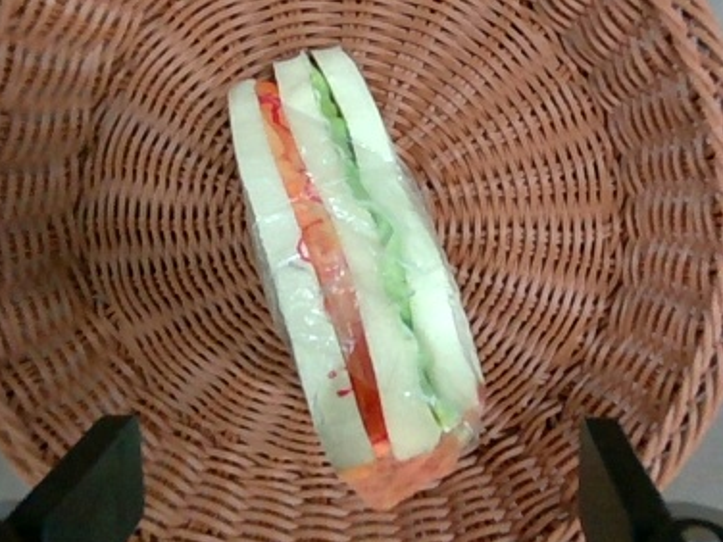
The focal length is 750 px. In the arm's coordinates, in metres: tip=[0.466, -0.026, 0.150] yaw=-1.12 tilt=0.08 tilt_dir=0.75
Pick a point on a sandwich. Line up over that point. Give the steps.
Sandwich: at (350, 275)
Where the gripper would land: (377, 384)
Offset right in the image: about -0.008 m
Offset up in the image: about 0.024 m
Image right, in the arm's axes = (cos(yaw), sin(yaw)) = (cos(-1.12), sin(-1.12)) = (0.436, -0.900)
Image up, in the arm's axes = (-sin(yaw), cos(yaw)) = (0.900, 0.436)
Move = offset right * image right + offset up * image up = -0.008 * (0.436, -0.900) + 0.024 * (0.900, 0.436) = (0.018, 0.018) m
New position = tip + move = (0.466, -0.026) + (0.018, 0.018) = (0.484, -0.008) m
Distance to move = sqrt(0.018^2 + 0.018^2) = 0.025 m
Lined up already (within 0.02 m)? 0.025 >= 0.02, so no
